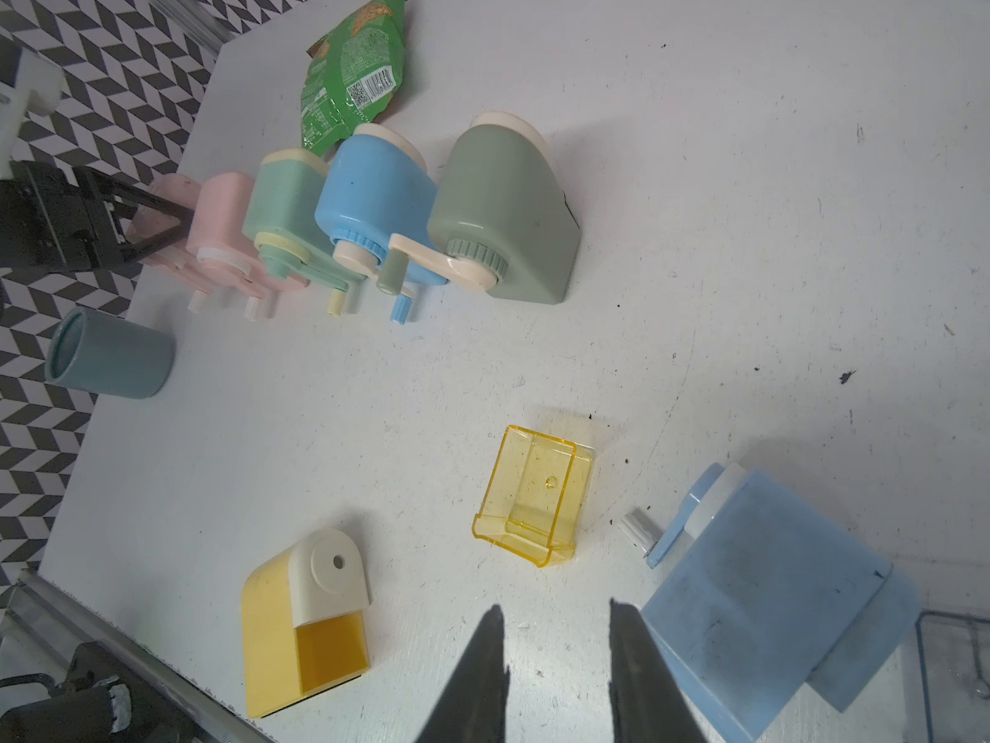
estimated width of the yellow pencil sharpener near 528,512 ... 5 cm
